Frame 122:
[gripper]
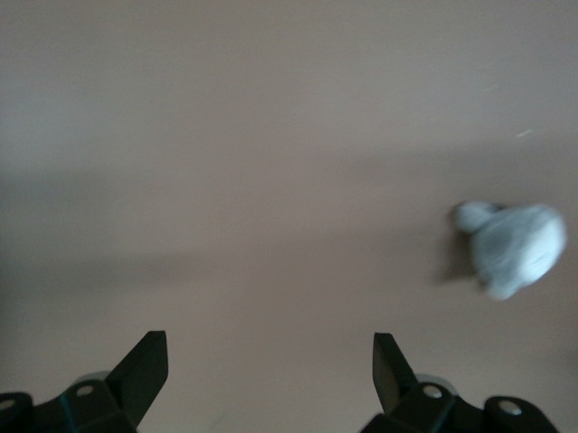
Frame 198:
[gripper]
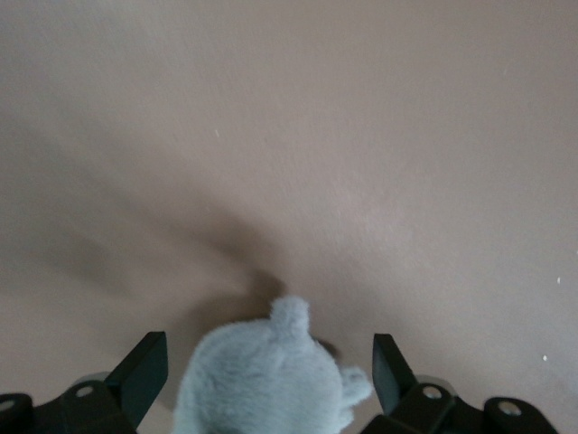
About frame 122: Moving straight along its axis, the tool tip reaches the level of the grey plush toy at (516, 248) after nineteen centimetres.
